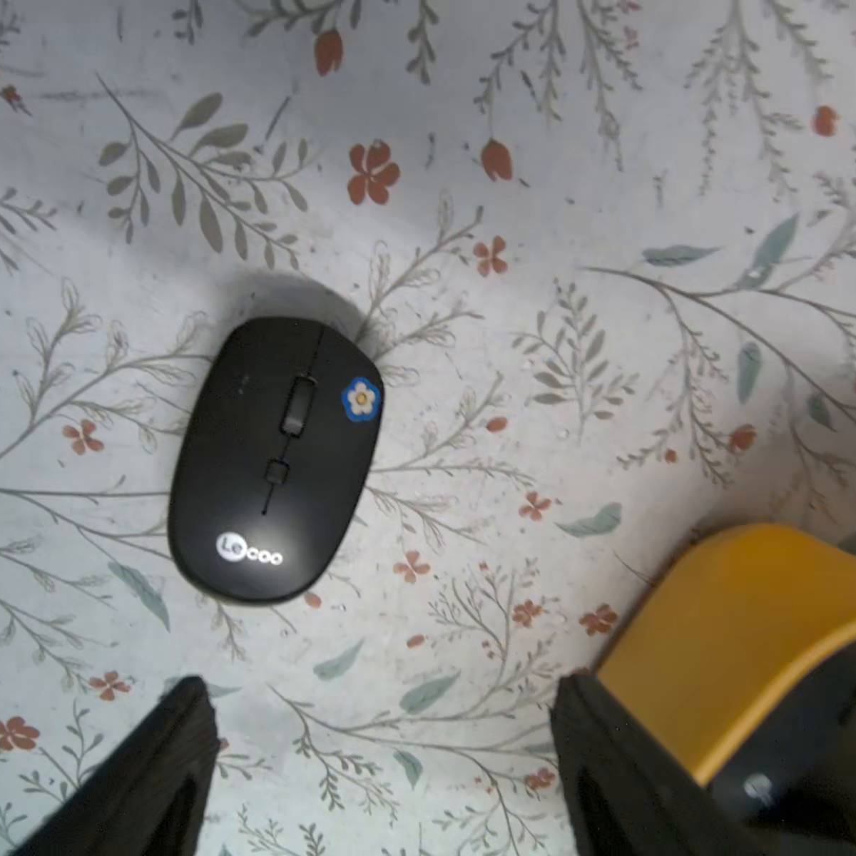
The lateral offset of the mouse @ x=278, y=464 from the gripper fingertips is three centimetres left.
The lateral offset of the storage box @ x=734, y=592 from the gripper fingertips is thirteen centimetres right.
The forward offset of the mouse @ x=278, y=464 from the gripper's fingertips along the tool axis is six centimetres.
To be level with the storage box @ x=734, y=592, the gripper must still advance seven centimetres.
